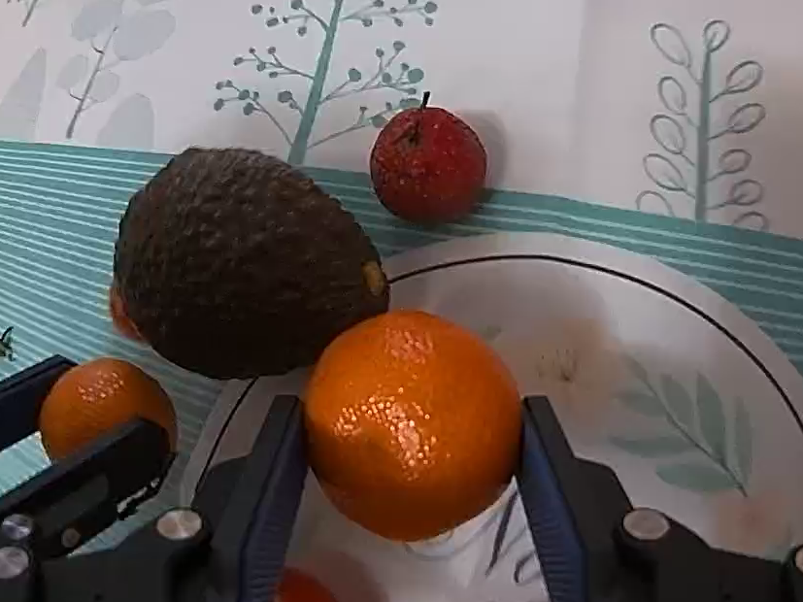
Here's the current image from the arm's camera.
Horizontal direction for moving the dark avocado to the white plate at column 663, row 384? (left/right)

right

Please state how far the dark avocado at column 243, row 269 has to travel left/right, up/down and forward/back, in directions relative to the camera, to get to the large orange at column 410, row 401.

right by 39 millimetres; down by 22 millimetres; back by 35 millimetres

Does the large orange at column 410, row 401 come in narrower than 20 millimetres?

no

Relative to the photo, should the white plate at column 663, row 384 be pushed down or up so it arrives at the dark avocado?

up

